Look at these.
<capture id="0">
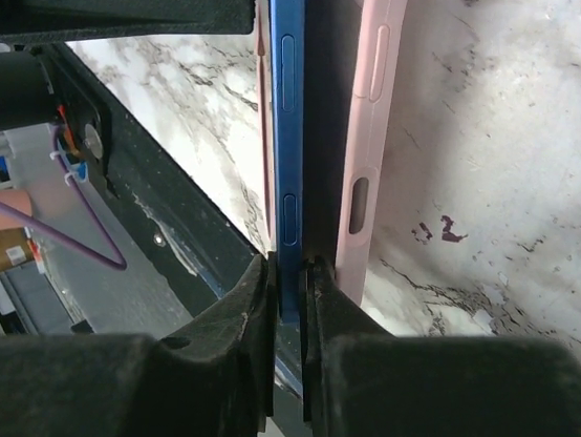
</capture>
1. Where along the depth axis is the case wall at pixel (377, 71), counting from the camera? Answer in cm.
10.2 cm
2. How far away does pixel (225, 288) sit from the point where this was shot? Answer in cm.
28.2 cm
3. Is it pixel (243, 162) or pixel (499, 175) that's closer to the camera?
Pixel (499, 175)
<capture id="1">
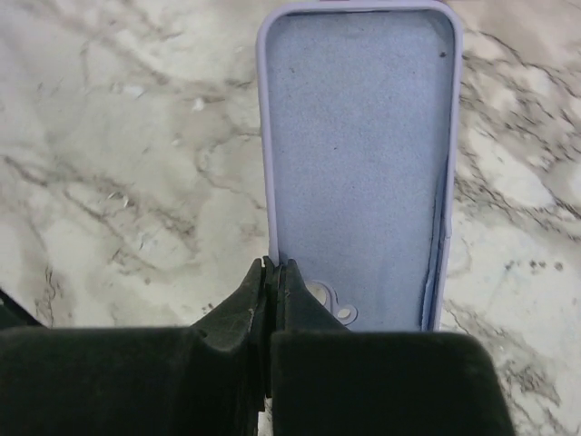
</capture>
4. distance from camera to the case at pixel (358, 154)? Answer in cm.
13.5 cm
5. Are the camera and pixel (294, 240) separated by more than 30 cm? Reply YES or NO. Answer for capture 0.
NO
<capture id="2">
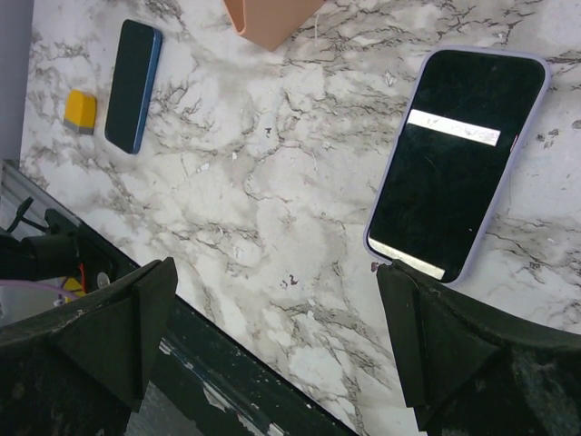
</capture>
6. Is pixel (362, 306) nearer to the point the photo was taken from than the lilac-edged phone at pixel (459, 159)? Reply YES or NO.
NO
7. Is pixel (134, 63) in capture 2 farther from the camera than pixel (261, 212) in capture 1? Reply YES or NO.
YES
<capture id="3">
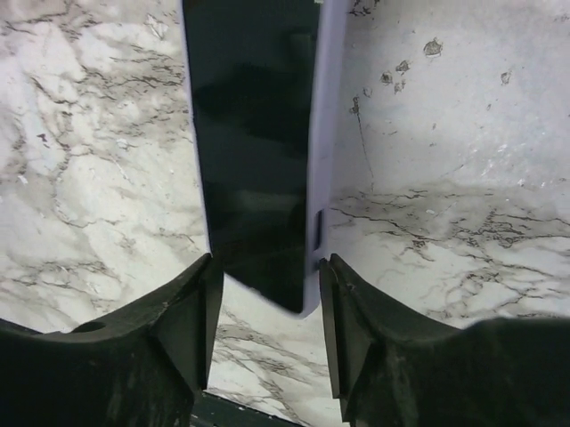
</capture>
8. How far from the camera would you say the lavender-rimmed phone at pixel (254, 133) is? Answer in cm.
13.5 cm
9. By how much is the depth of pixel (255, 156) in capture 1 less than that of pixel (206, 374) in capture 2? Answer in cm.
16.7 cm
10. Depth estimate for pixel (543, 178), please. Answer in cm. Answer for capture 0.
11.0 cm
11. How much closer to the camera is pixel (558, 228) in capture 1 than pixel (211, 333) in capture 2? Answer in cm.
14.5 cm
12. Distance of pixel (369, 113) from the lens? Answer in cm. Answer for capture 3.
14.8 cm
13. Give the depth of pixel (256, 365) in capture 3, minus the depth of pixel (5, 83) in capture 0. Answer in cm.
-8.1 cm
